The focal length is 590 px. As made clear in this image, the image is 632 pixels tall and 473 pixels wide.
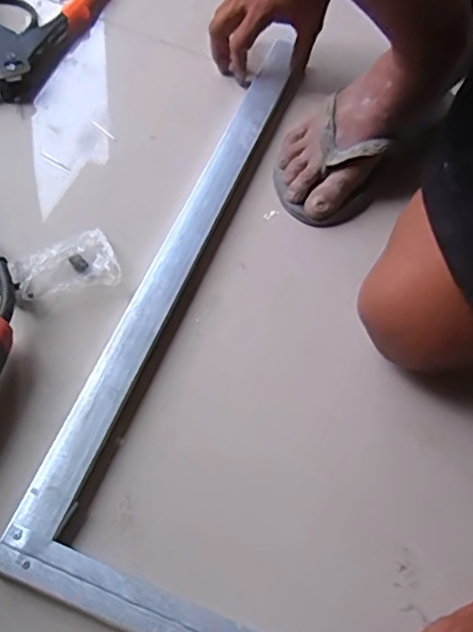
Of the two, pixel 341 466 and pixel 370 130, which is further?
pixel 370 130

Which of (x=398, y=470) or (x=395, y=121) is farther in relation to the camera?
(x=395, y=121)

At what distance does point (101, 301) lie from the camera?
0.530m

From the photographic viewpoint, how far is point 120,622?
37.4 cm

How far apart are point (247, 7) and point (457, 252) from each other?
386 millimetres

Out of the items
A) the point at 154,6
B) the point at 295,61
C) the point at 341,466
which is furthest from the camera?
the point at 154,6

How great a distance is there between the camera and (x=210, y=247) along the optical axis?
0.594m

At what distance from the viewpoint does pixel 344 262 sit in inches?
24.78

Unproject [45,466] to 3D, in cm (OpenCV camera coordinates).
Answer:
(-14.6, 11.6, 42.4)

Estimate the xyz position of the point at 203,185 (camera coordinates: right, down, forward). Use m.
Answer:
(-0.036, -0.125, 0.608)

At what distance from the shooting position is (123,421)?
476mm

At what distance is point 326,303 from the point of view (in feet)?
1.998

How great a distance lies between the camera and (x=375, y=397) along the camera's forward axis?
56.5cm

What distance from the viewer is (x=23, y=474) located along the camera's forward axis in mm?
420

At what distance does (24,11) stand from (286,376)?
0.543 m

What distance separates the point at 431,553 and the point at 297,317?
24.2cm

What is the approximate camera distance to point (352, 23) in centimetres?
76.1

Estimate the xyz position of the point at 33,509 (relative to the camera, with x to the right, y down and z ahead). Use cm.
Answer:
(-15.0, 14.3, 40.3)

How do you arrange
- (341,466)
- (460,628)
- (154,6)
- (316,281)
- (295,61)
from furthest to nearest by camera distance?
1. (154,6)
2. (295,61)
3. (316,281)
4. (341,466)
5. (460,628)

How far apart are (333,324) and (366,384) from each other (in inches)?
2.67

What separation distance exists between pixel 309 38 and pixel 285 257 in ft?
0.842

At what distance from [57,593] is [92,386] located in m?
0.164
